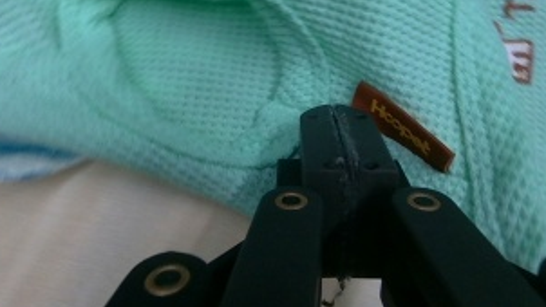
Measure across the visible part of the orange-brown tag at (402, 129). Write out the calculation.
True span ≈ 2.9 cm
Endpoints: (357, 91), (448, 168)
Span in the image = √((448 - 357)² + (168 - 91)²) = 119 px
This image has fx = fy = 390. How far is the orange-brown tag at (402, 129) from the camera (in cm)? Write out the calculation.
Distance = focal length × true span / span in the image = 390 × 2.9 / 119 = 9.5 cm
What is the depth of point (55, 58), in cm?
9.3
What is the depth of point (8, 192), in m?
0.106
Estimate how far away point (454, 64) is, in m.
0.099
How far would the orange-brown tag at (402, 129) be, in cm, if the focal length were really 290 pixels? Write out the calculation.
Distance = focal length × true span / span in the image = 290 × 2.9 / 119 = 7.1 cm
